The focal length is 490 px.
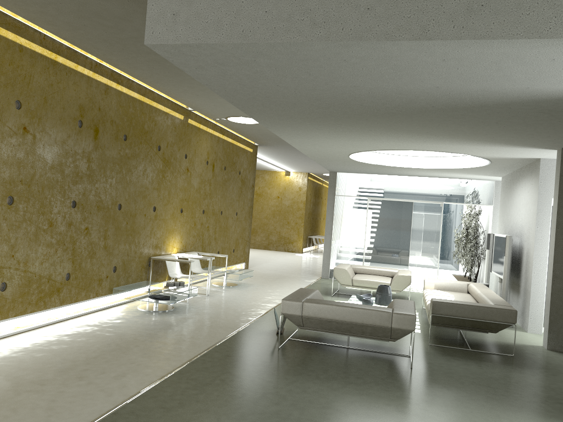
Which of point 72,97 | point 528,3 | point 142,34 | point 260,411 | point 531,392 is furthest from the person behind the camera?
point 72,97

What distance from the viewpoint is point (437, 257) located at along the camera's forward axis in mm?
11608

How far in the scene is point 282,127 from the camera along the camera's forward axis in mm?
6579

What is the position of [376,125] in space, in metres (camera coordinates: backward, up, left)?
(-5.93, 1.05, -1.16)

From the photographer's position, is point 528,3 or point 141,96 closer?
point 528,3

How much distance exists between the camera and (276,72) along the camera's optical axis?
13.3 feet

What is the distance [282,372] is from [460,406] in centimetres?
162

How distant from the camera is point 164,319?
6.52 metres

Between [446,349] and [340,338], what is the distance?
1.33m

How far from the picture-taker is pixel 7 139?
4981 mm

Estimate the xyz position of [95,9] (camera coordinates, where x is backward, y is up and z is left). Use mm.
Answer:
(-4545, 1883, 1730)

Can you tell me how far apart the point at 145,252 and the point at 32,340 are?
281 cm

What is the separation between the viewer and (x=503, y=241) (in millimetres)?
8739

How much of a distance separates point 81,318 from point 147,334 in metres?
1.14

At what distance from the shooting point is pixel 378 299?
7762 millimetres

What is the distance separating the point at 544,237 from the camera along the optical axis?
748 cm

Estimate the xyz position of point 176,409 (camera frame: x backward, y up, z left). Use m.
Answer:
(-3.66, -1.49, 0.79)

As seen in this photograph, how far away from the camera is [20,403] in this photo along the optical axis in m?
3.57

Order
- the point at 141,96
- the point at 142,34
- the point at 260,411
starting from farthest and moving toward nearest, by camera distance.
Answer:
the point at 141,96 > the point at 142,34 > the point at 260,411

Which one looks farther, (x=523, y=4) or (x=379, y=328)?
(x=379, y=328)

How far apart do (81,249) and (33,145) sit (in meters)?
1.52

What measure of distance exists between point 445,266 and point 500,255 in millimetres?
8739

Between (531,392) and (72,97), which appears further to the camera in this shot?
(72,97)
